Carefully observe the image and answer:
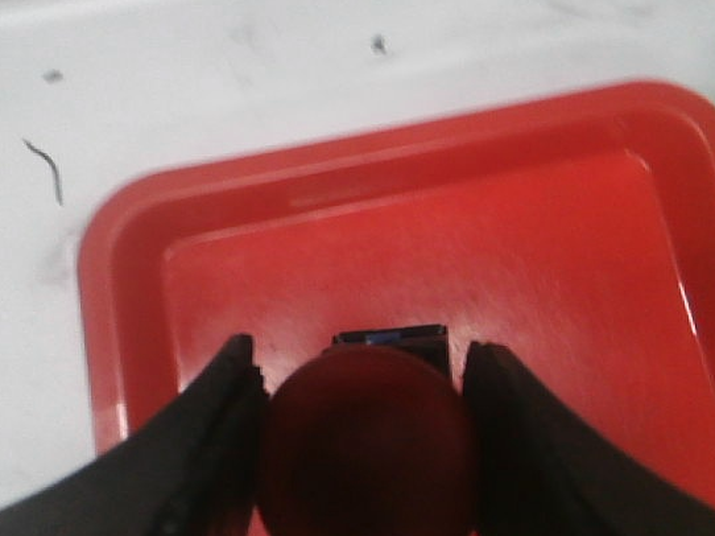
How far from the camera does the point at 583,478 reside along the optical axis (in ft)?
0.249

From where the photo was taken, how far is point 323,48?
0.956 ft

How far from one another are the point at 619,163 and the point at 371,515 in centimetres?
22.3

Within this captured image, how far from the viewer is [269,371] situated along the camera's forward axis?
27.0 cm

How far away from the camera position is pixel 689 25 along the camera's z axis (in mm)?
290

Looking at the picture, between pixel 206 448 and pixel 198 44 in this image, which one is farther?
pixel 198 44

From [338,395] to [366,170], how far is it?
16.2 cm

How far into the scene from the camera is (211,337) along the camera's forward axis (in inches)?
10.72

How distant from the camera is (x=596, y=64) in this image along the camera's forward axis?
0.946 feet

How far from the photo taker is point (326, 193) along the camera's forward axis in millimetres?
264

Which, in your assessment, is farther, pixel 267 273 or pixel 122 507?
pixel 267 273

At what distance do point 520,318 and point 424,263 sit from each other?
0.152 ft

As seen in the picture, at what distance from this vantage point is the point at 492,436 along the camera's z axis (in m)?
0.106

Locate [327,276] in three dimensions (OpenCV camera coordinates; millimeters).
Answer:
(-13, 4, 275)

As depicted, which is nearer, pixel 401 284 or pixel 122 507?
pixel 122 507

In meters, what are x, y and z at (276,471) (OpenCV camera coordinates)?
(-0.013, 0.032, 0.105)

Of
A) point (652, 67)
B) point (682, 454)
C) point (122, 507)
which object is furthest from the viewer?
point (652, 67)

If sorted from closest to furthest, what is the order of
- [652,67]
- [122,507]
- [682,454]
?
[122,507] → [682,454] → [652,67]

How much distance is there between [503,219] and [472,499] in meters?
0.187

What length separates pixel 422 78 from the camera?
0.947 feet

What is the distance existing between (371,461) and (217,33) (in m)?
0.244

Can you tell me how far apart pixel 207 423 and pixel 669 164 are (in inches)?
9.43

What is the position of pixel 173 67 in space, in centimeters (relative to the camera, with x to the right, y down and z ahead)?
(-8.3, -9.0, 29.0)
